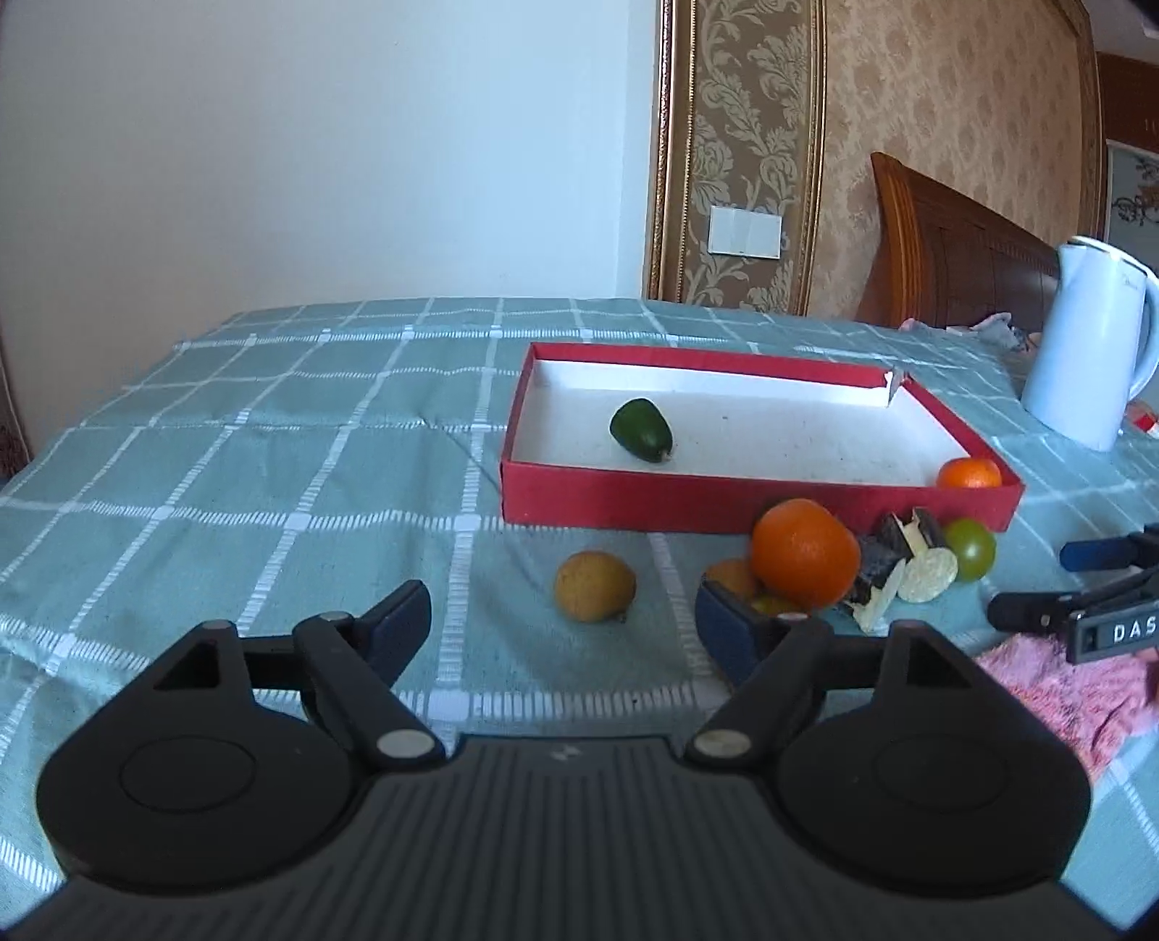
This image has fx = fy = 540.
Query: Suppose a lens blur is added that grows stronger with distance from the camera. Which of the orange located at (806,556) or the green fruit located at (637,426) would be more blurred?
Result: The green fruit.
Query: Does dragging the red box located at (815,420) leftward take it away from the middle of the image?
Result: No.
